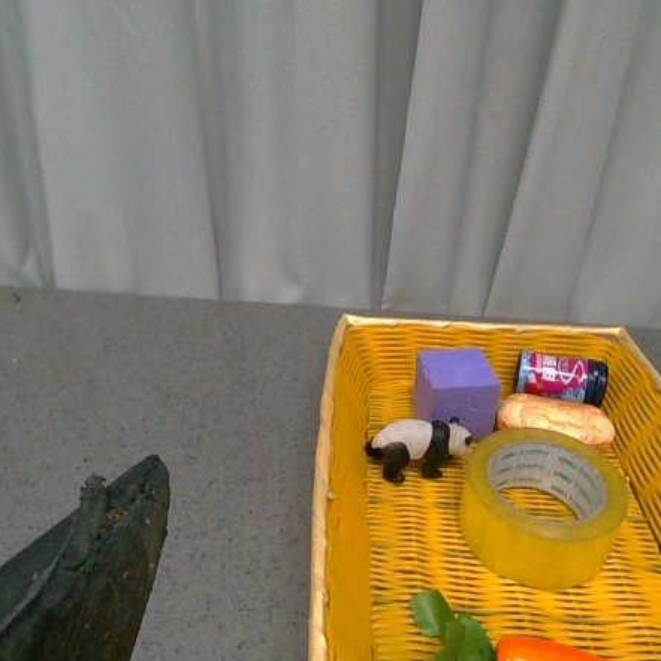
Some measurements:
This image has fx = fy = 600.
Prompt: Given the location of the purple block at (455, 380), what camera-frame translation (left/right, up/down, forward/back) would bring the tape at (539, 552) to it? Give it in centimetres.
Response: Left: 3.7 centimeters, up: 10.9 centimeters, forward: 10.7 centimeters.

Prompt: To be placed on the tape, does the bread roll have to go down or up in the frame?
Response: Down.

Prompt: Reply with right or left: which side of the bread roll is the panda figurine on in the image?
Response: Left.

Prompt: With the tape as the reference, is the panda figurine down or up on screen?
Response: Up.

